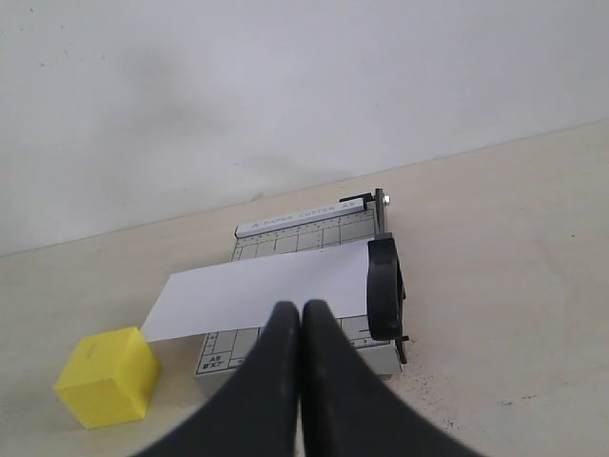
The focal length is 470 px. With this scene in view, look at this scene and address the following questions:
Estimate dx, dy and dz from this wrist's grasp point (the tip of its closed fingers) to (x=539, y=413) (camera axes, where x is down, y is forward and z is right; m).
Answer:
(0.114, 0.216, 0.168)

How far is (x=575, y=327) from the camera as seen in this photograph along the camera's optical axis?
384 millimetres

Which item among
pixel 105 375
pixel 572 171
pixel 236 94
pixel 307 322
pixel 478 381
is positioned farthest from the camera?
pixel 236 94

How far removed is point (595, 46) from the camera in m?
0.581

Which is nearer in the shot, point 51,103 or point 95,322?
point 95,322

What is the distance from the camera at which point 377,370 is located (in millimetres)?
393

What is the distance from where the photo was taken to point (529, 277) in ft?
1.452

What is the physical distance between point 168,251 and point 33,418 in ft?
0.880

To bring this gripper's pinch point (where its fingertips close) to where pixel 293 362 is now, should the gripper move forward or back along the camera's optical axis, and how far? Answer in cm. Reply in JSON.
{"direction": "back", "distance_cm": 3.2}

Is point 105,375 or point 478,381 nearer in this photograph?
point 478,381

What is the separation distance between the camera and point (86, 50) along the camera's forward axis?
2.093ft

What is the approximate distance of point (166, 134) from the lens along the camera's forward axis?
69.9 centimetres

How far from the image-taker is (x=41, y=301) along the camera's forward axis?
27.07 inches

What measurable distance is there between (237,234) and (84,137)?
1.020 ft

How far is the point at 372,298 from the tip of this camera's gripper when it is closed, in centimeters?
16.3

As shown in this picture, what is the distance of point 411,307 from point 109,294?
41.5 centimetres

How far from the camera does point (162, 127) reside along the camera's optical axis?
27.25 inches

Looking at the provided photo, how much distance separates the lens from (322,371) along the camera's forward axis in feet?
0.274

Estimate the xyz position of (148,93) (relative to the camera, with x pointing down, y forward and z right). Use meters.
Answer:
(-0.162, 0.665, -0.217)

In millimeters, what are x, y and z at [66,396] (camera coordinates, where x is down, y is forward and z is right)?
(169, 425, -213)

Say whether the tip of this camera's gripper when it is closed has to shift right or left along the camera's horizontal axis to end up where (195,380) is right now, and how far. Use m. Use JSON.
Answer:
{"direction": "left", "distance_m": 0.095}

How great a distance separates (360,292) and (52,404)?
1.136 ft

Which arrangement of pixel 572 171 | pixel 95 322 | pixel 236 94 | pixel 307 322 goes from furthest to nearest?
pixel 236 94
pixel 95 322
pixel 572 171
pixel 307 322

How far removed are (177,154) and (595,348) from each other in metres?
0.578

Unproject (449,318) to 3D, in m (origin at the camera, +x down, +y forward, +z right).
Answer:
(0.100, 0.431, 0.134)

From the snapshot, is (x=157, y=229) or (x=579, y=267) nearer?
(x=579, y=267)

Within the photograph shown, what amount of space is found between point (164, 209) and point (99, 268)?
13.3 centimetres
